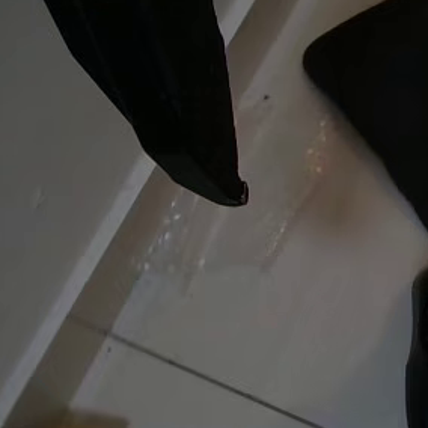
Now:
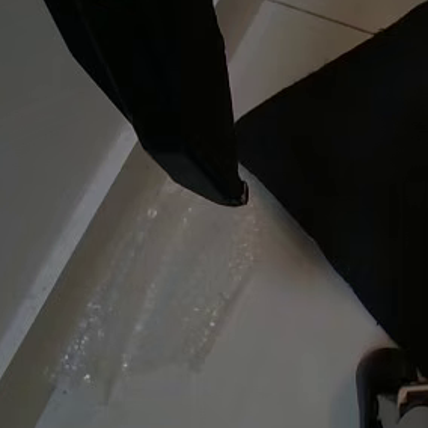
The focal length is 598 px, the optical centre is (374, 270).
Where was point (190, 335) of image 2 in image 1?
[262, 239]
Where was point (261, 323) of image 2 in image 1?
[326, 232]
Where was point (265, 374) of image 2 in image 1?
[328, 279]
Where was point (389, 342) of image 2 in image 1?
out of view
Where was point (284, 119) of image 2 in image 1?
[357, 44]
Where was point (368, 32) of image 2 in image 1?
out of view
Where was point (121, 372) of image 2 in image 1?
[199, 268]
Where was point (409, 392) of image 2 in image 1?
out of view
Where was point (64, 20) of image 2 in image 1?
on the gripper
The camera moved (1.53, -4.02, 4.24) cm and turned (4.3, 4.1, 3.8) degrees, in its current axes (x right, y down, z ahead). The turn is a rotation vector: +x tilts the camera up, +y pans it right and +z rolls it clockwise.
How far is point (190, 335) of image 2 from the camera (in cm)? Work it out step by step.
In image 1: (262, 239)
Lens distortion: small
Without the rotation = (262, 239) rotated by (-4.3, -4.1, -3.8) degrees = (217, 293)
Parallax in y = 293 - 335 = -42 px
Pixels from centre = 293 - 270 = 23 px
Depth = (focal length * move down - pixels from centre * move ahead) / parallax = (598 * (-4.02) - 23 * 4.24) / (-42) = (-2403.96 - 97.52) / (-42) = -2501.48 / (-42) = 59.6 cm
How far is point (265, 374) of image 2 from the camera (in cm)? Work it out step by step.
In image 1: (328, 279)
Lens distortion: small
Without the rotation = (328, 279) rotated by (-4.3, -4.1, -3.8) degrees = (287, 329)
Parallax in y = 329 - 374 = -45 px
Pixels from centre = 329 - 270 = 59 px
Depth = (focal length * move down - pixels from centre * move ahead) / parallax = (598 * (-4.02) - 59 * 4.24) / (-45) = (-2403.96 - 250.16) / (-45) = -2654.12 / (-45) = 59.0 cm
